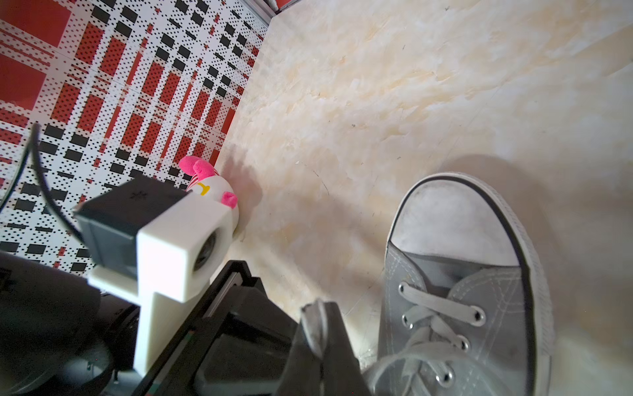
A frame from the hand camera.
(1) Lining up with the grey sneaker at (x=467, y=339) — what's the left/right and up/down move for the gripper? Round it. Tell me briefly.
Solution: Roughly 3 inches right and 1 inch down.
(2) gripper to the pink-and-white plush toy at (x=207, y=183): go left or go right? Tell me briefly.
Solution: Left.
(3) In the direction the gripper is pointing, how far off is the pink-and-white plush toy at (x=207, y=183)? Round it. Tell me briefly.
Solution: Approximately 11 inches.
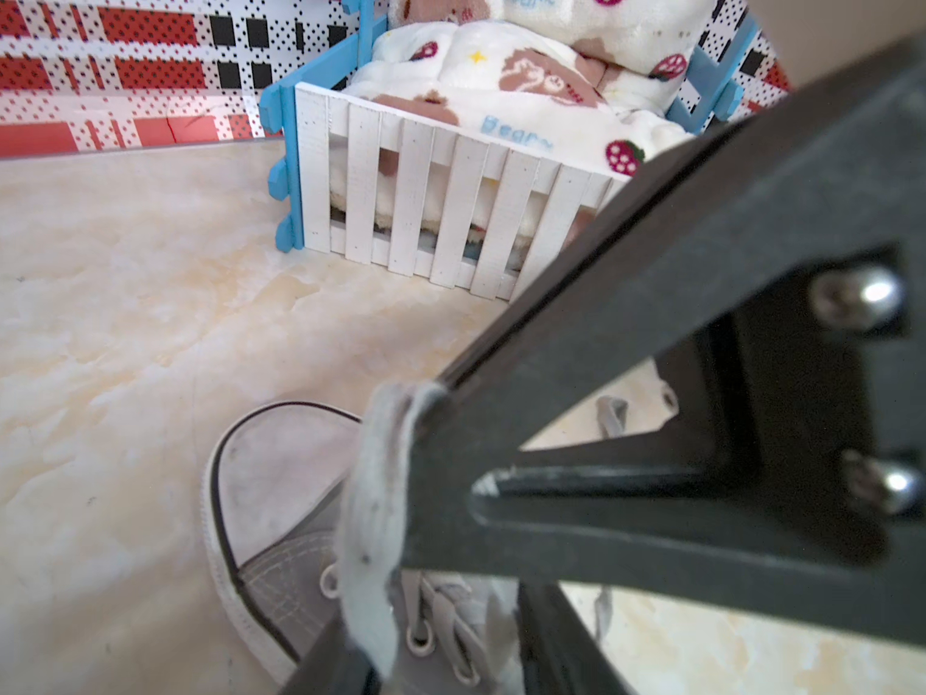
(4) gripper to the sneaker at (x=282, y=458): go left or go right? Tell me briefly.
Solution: Left.
